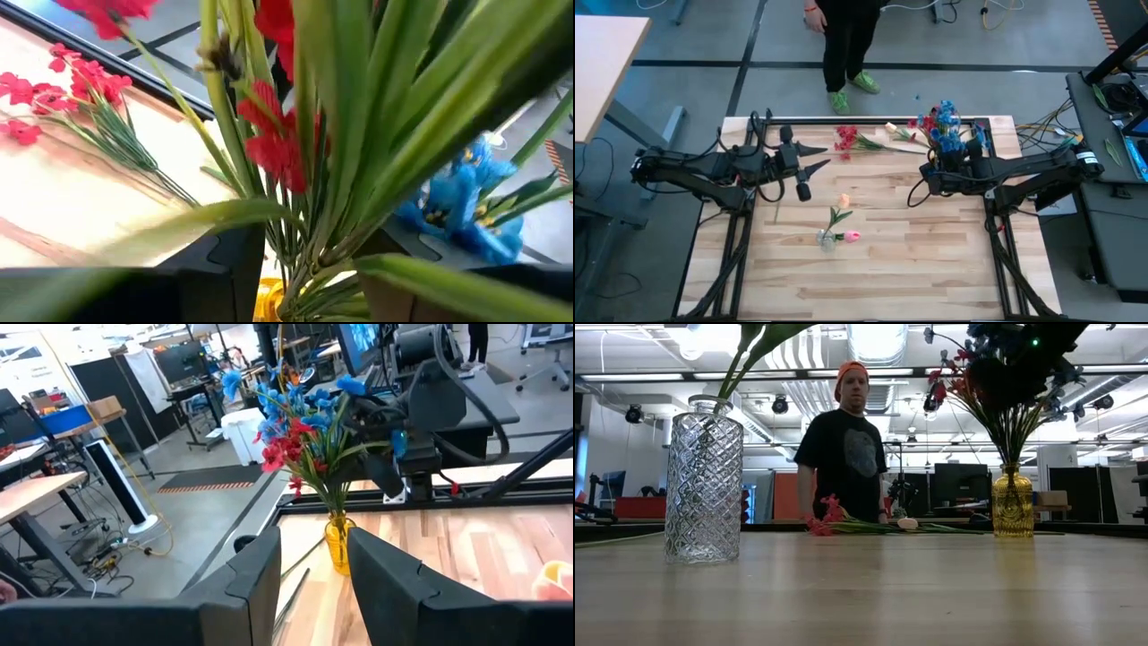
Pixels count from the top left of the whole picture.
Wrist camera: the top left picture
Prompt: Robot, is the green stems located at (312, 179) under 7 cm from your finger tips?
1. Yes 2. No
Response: 1.

